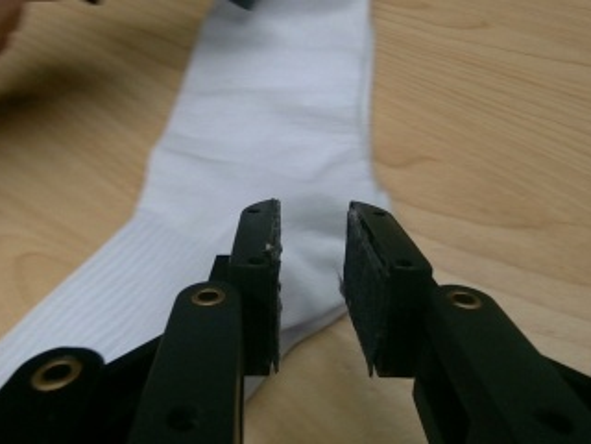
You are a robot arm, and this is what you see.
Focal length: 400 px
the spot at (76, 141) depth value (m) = 0.181
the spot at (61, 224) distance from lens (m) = 0.157
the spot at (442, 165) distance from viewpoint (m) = 0.163
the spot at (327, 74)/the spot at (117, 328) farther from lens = spot at (327, 74)
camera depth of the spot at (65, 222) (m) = 0.158
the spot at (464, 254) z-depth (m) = 0.142
